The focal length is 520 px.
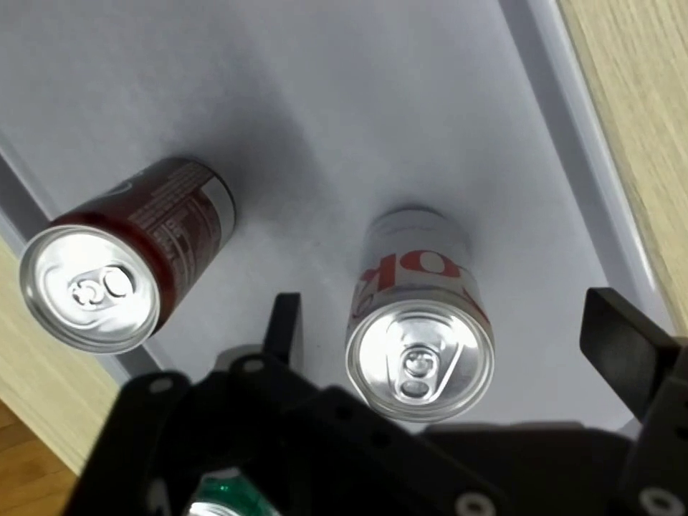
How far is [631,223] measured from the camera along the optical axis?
0.838ft

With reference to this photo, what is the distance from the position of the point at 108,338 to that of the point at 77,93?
5.66 inches

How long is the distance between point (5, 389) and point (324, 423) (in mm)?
362

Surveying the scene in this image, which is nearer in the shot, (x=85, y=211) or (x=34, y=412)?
(x=85, y=211)

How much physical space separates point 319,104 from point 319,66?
1.8cm

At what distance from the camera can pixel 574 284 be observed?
28.6 centimetres

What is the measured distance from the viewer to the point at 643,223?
272mm

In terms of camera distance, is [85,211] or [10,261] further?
[10,261]

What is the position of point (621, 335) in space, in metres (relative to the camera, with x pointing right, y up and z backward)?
(0.072, -0.020, -0.136)

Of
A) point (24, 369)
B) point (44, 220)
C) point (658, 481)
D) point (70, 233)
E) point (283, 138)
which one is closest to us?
point (658, 481)

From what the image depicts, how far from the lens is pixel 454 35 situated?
24.3cm

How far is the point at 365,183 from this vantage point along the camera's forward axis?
276mm

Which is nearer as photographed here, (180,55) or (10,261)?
(180,55)

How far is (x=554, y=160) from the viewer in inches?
10.27

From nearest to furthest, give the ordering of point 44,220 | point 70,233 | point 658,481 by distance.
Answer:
point 658,481 → point 70,233 → point 44,220

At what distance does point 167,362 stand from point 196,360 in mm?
20

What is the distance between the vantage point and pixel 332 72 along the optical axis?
25.5cm

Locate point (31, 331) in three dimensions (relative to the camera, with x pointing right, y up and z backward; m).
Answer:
(-0.201, -0.047, -0.338)

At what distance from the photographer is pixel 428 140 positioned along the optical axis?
264mm

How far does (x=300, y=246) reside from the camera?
0.963ft

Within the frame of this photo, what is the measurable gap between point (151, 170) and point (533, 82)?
0.615 ft

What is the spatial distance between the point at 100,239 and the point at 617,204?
0.756 ft

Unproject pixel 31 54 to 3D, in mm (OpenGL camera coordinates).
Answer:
(-160, 104, -266)
